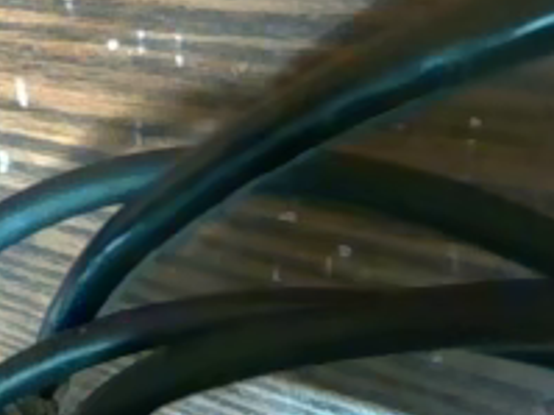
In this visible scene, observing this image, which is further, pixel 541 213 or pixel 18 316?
pixel 18 316

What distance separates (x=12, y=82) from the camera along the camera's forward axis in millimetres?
98

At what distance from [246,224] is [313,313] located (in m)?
0.011

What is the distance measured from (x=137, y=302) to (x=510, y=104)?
0.049 metres

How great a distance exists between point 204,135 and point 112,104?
11 millimetres

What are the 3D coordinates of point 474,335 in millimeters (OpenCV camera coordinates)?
(16, 11, 84)

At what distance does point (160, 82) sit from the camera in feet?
0.293

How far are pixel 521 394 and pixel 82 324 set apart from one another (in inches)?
1.76

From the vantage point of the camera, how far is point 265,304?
9.4 centimetres

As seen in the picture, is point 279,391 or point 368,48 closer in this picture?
point 368,48

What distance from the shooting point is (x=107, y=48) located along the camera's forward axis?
90 mm

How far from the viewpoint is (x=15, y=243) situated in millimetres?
111

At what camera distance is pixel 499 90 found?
76 millimetres

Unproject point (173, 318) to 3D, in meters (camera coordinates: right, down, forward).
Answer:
(-0.011, 0.012, 0.097)

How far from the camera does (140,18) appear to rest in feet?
0.284

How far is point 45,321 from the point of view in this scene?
10.8 cm

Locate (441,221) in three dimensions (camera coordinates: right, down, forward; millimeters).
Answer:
(13, 1, 82)

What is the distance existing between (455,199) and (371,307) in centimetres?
1.4

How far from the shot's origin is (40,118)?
0.324ft
